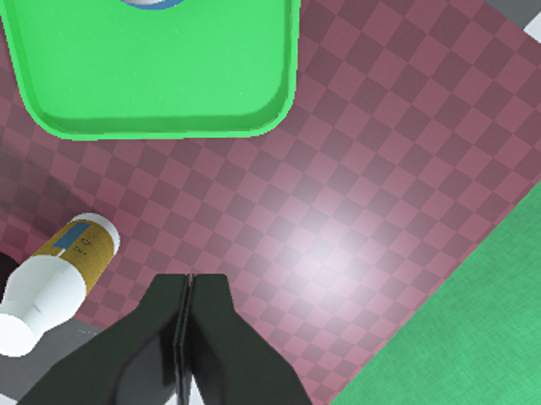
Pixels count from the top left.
### Can you tell how far pixel (381,333) is from the camera (centimetres)?
36.7 centimetres

### Tell me the distance from the viewpoint to the bottle near (50,284). Measure in centimetres.
20.9 centimetres

### Need the camera-distance difference: pixel (12,402) minus the tray near (146,55). Measure in centimetres.
97.1 centimetres

